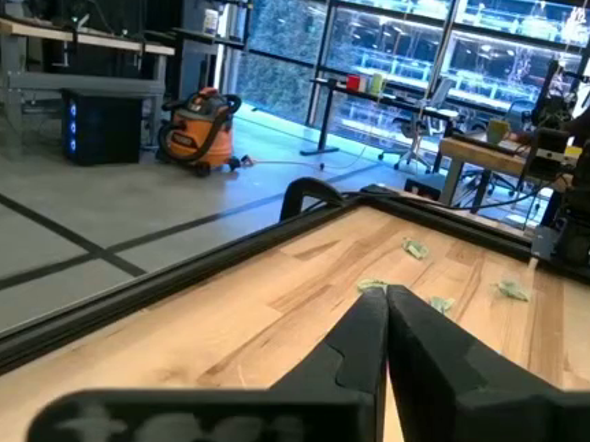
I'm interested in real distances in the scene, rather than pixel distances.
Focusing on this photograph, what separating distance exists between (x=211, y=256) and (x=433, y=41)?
4.20 meters

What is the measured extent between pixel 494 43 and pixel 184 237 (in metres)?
3.22

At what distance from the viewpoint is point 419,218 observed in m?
0.77

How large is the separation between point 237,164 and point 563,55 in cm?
287.9

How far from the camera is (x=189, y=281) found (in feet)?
1.49

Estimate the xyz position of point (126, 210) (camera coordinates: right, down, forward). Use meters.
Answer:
(-0.917, -0.059, 2.568)

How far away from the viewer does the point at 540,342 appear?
46.2 cm

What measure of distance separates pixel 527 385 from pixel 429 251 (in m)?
0.62

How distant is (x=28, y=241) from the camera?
2.08 meters

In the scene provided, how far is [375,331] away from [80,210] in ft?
8.71

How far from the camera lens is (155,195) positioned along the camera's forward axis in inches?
112.40

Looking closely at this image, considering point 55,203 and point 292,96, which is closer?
point 55,203

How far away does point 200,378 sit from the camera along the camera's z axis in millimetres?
339

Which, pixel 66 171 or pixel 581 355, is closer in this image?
pixel 581 355

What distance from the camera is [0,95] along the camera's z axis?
3227 millimetres

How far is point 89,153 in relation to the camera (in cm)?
318.4

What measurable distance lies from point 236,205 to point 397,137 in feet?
6.78

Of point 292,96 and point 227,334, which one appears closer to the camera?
point 227,334

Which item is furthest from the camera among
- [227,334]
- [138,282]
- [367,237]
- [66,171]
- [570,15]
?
[570,15]

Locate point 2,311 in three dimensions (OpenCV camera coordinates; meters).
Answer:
(-0.981, 0.306, 1.610)

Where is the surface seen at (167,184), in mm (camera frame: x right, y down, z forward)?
(-835, -245, 3076)

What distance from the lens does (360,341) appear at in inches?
2.90

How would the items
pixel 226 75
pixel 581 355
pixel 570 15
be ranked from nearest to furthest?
pixel 581 355
pixel 570 15
pixel 226 75
